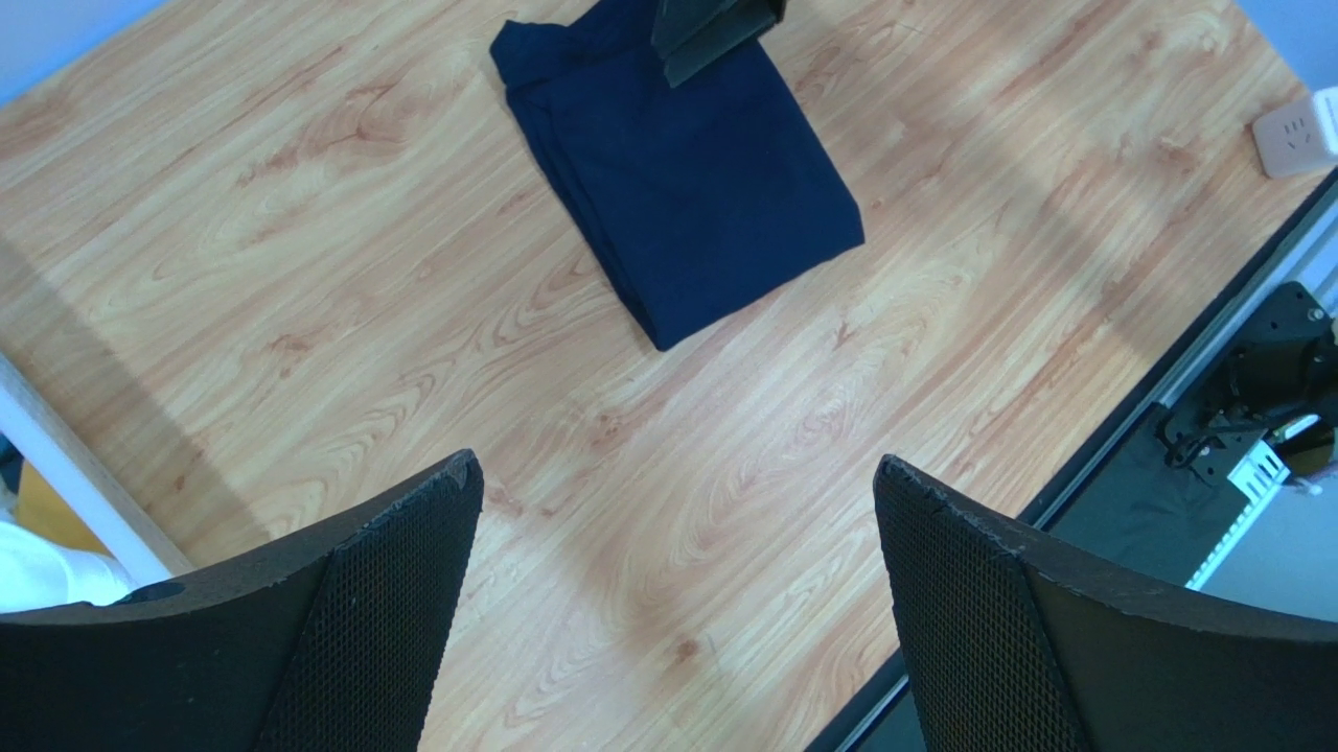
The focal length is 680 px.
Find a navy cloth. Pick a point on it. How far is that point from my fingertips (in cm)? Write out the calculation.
Where the fingertips would meet: at (675, 469), depth ≈ 14.9 cm
Navy cloth: at (690, 170), depth ≈ 51.9 cm
Forward = object depth - fingertip depth = 51.9 - 14.9 = 37.0 cm
Right of the fingertips ≈ 1.0 cm
Down from the fingertips ≈ -18.1 cm
Distance = sqrt(forward^2 + right^2 + down^2) = sqrt(37.0^2 + 1.0^2 + (-18.1)^2) = 41.2 cm
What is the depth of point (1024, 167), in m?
0.57
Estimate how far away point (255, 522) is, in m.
0.45
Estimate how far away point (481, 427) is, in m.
0.48
